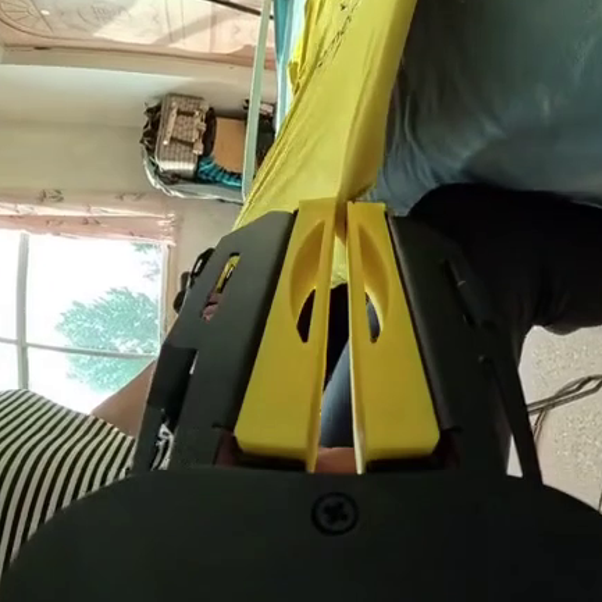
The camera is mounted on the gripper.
| larger camera distance the spot at pixel <46, 177> or the spot at pixel <164, 152> | The spot at pixel <46, 177> |
| the spot at pixel <181, 216> distance to camera | 328 cm |
| distance camera to the spot at pixel <104, 320> | 351 cm |
| the spot at pixel <111, 277> distance to camera | 345 cm |
| range to the spot at pixel <136, 132> | 313 cm |
| camera range to the spot at pixel <209, 383> | 7 cm |
| line length the spot at pixel <136, 132> to the spot at pixel <46, 177> | 94 cm |
| range the spot at pixel <181, 216> to the spot at pixel <104, 320> | 126 cm |
